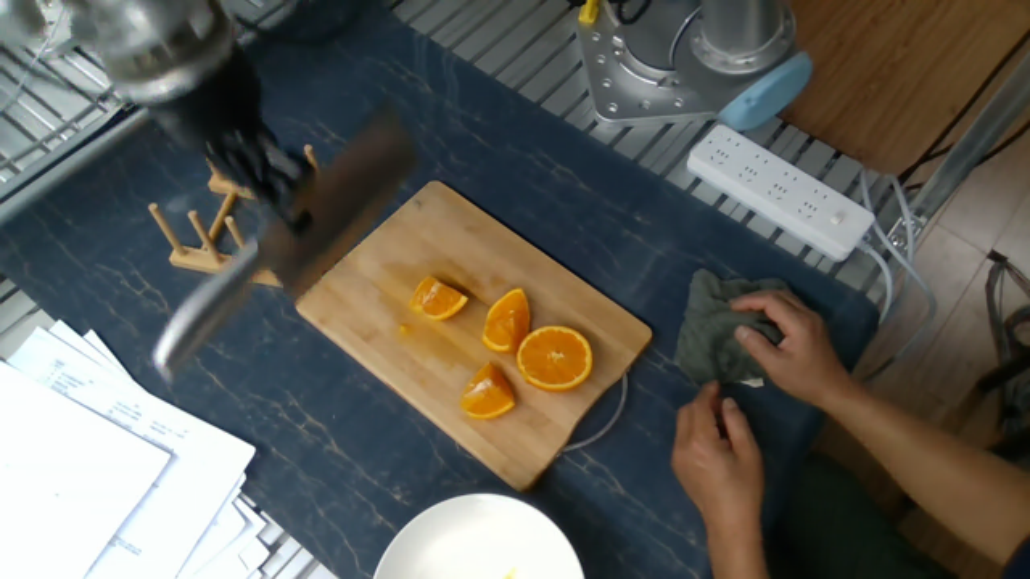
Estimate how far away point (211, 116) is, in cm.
48.6
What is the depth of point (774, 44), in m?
0.805
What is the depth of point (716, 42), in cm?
80.4
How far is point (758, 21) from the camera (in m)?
0.760
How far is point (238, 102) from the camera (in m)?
0.493
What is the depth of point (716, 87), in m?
0.869
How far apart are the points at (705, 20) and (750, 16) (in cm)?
5.1
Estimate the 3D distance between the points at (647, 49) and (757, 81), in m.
0.187
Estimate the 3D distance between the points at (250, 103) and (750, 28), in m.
0.519
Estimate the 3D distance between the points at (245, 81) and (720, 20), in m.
0.495
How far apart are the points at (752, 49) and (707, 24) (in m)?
0.056
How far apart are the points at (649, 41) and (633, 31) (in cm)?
3.2
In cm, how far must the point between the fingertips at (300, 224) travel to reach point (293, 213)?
2.8
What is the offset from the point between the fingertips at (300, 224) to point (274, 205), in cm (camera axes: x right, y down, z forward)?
-0.8, -1.1, -4.3
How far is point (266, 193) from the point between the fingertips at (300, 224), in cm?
5.7
